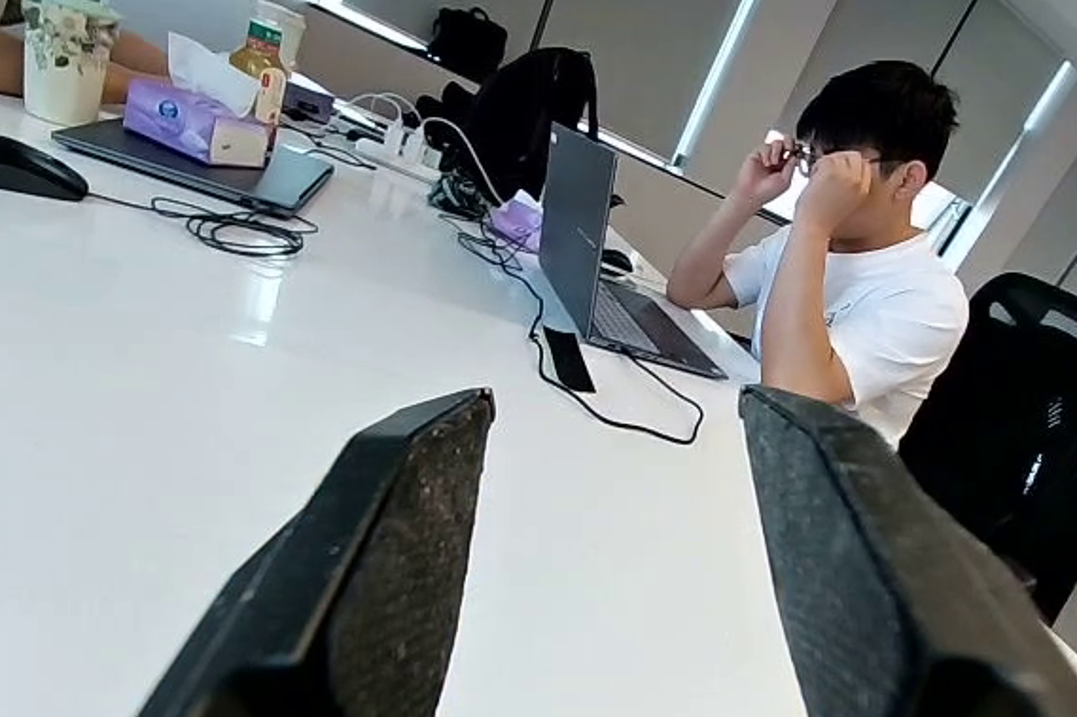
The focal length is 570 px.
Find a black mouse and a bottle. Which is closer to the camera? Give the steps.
Black mouse: pixel (17, 167), depth ≈ 48.3 cm
Bottle: pixel (256, 59), depth ≈ 76.4 cm
Compare the depths: 48.3 < 76.4
Closer to the camera: black mouse
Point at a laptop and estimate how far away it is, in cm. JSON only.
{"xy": [617, 318], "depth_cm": 87.4}
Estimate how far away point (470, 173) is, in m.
1.148
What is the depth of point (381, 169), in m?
1.124
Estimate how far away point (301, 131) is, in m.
1.110
